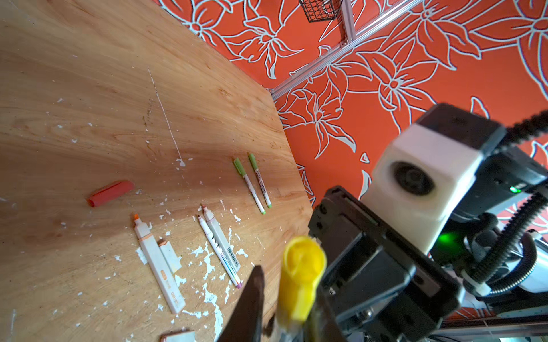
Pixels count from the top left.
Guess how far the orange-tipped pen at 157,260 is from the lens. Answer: Approx. 22.9 cm.
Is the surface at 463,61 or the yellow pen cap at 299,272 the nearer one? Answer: The yellow pen cap at 299,272.
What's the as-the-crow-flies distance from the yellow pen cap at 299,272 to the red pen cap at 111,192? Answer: Approx. 25.4 cm.
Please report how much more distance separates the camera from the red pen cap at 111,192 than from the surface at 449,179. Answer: Approx. 14.1 cm.
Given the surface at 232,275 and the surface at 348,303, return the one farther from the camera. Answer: The surface at 232,275.
